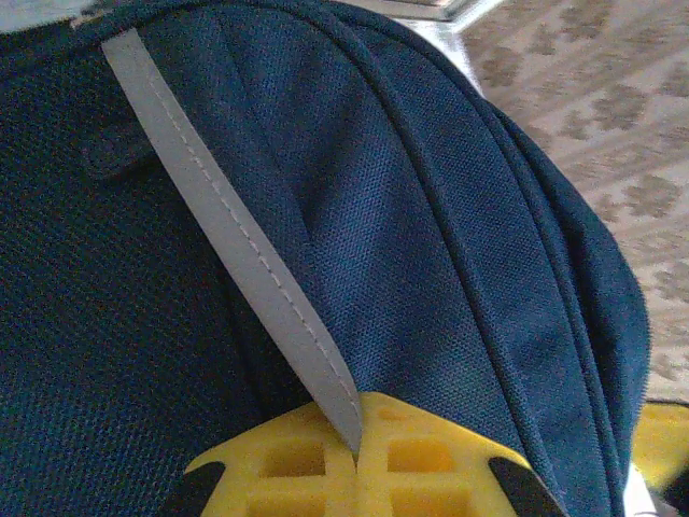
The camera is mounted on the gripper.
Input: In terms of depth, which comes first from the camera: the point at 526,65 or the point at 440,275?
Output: The point at 440,275
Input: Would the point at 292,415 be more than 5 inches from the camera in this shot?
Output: No
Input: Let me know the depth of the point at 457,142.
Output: 5 inches
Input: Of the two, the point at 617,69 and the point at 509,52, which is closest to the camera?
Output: The point at 617,69
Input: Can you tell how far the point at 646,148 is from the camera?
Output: 24 inches
